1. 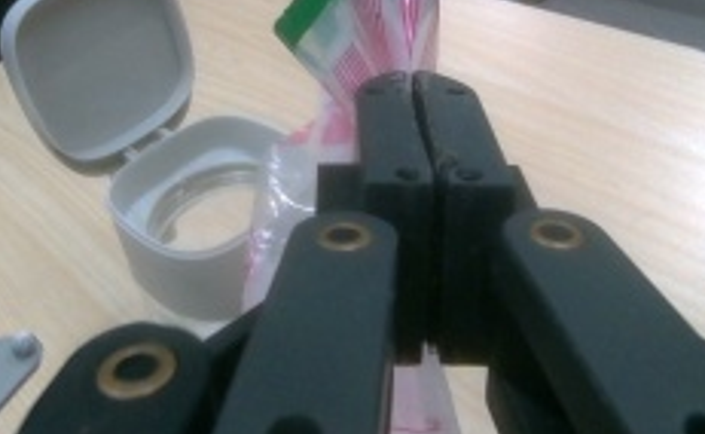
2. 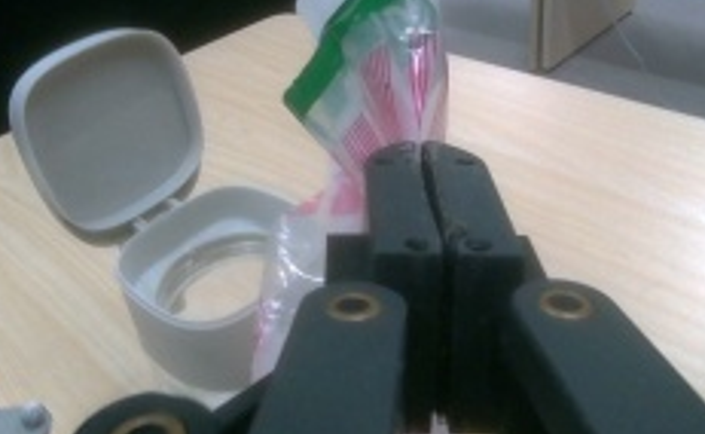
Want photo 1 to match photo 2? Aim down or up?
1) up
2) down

1

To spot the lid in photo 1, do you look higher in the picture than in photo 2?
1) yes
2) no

1

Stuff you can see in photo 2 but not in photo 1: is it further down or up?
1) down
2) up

2

